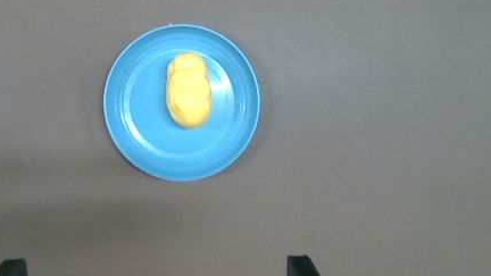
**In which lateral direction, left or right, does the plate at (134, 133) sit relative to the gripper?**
My answer: left.

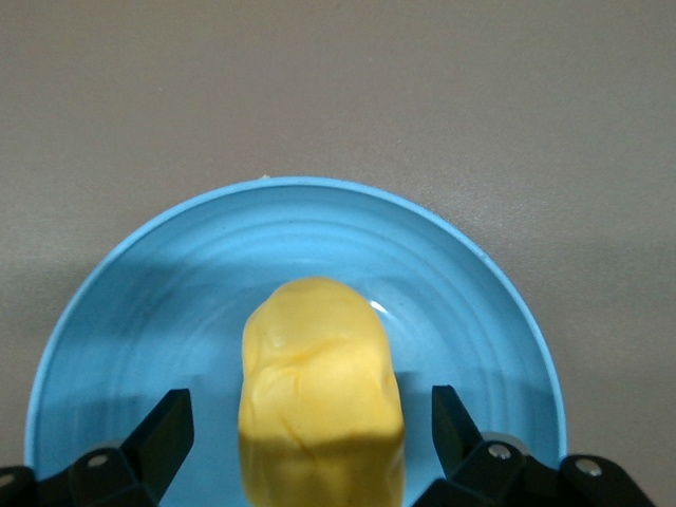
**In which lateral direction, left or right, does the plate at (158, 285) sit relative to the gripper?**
My answer: left.

